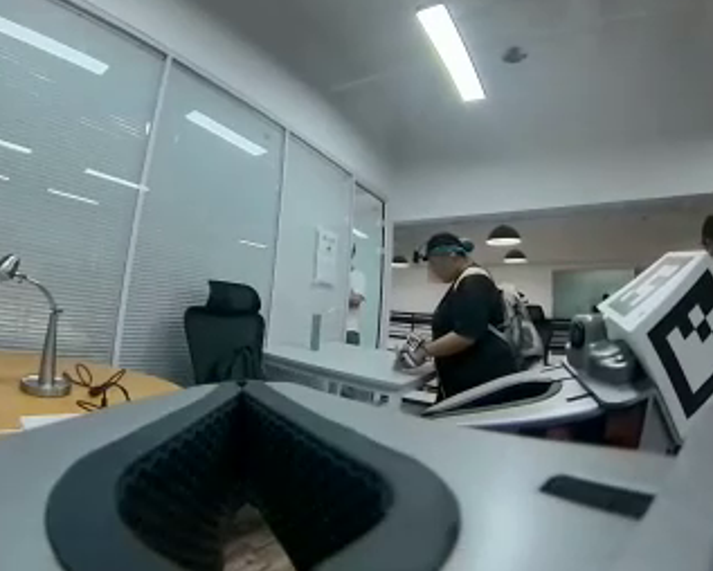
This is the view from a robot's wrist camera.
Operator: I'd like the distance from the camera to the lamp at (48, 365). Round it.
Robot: Close to 0.7 meters.
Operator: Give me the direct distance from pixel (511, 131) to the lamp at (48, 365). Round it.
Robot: Best guess: 4.6 meters.
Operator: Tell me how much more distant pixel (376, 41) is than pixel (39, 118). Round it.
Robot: 2.0 meters farther.
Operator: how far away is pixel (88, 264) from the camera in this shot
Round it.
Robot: That's 1.1 meters.
